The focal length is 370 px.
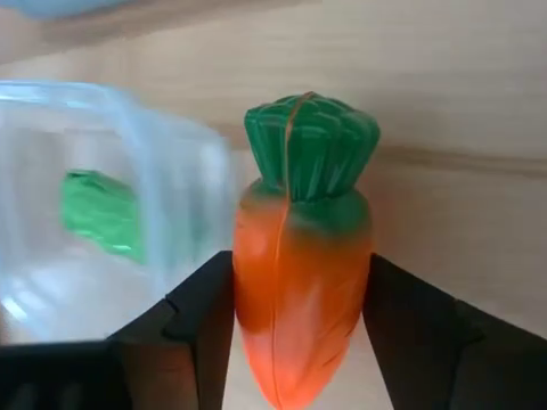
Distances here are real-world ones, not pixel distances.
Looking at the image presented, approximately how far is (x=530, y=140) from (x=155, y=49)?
147 mm

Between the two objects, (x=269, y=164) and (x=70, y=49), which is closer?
(x=269, y=164)

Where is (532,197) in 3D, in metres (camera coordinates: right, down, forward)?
(0.062, -0.002, 0.088)

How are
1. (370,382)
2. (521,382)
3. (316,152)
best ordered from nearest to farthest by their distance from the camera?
(521,382) < (316,152) < (370,382)

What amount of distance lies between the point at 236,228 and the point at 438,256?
0.195 ft

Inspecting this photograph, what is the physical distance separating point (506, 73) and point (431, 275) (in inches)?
2.21

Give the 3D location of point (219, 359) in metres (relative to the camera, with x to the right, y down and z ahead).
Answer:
(-0.012, 0.034, 0.082)

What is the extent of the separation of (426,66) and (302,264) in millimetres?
62

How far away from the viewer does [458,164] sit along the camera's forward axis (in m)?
0.097

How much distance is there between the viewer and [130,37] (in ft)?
0.567

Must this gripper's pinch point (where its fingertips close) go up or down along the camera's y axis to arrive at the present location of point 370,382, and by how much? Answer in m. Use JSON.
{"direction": "down", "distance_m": 0.042}

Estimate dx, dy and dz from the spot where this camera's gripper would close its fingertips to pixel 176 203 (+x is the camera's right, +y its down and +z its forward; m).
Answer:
(-0.047, -0.021, 0.035)

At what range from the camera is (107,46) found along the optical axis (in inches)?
7.34

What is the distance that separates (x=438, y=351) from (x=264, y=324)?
1.47 inches

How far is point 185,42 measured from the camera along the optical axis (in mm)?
151

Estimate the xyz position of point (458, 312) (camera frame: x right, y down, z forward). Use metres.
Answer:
(0.035, 0.020, 0.069)

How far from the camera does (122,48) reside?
0.586ft

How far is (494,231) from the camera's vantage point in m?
0.095

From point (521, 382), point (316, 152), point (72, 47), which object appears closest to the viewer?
point (521, 382)

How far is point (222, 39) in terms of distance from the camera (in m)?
0.139

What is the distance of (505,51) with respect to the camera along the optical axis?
86 mm

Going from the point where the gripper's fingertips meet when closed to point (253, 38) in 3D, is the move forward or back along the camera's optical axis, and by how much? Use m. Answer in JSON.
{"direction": "forward", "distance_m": 0.020}

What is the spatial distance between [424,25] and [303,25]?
0.124ft

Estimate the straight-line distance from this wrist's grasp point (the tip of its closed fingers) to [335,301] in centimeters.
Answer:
2.7

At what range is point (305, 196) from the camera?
0.079 meters

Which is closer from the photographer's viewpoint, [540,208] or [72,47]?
[540,208]

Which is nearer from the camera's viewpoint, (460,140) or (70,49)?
(460,140)
